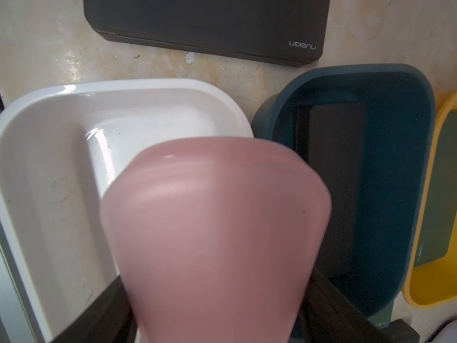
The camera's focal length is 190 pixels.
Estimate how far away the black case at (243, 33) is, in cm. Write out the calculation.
Real span ≈ 18.8 cm
Edges: (98, 33), (324, 33)
Apparent span = 324 − 98 = 226 px
Depth = focal length × real span / apparent span = 190 × 18.8 / 226 = 15.8 cm
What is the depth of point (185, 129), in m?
0.180
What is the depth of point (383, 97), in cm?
18.8
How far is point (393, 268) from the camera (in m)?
0.213
